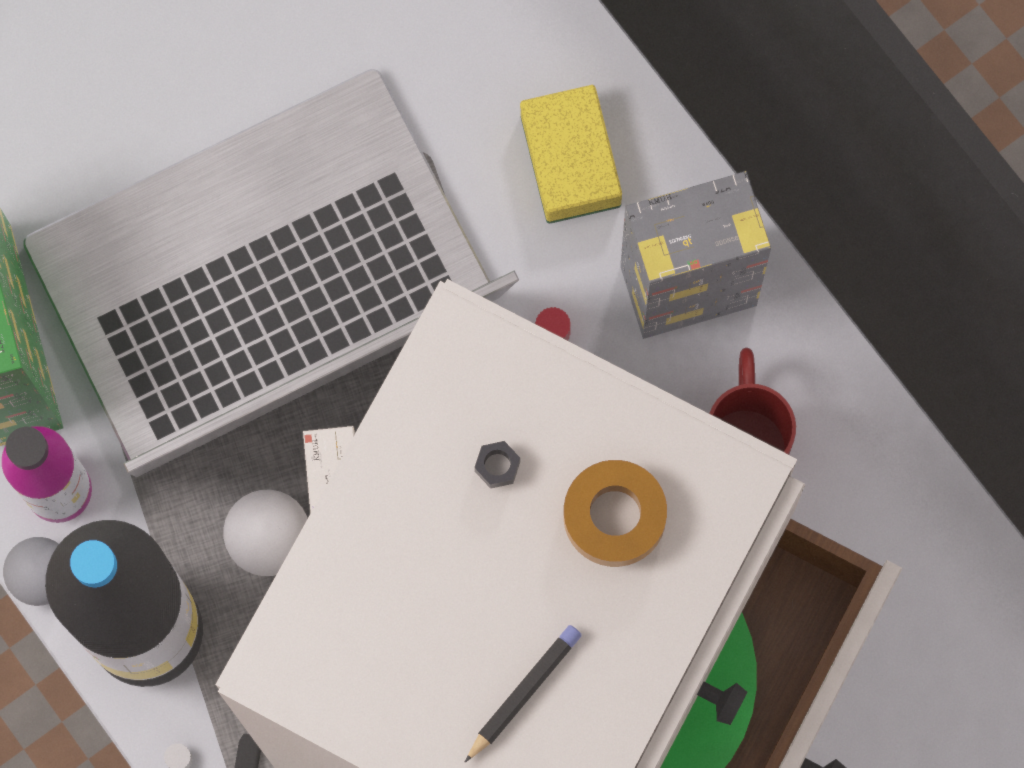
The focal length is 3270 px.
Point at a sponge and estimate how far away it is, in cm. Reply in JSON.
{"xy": [571, 154], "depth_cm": 258.5}
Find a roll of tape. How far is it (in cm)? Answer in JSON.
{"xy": [627, 484], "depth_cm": 204.7}
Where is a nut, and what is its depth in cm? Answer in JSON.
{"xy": [491, 451], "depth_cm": 205.9}
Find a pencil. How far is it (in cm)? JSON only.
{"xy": [525, 690], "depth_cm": 202.7}
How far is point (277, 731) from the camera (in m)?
2.097
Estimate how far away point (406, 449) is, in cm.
207.3
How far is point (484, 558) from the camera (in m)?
2.057
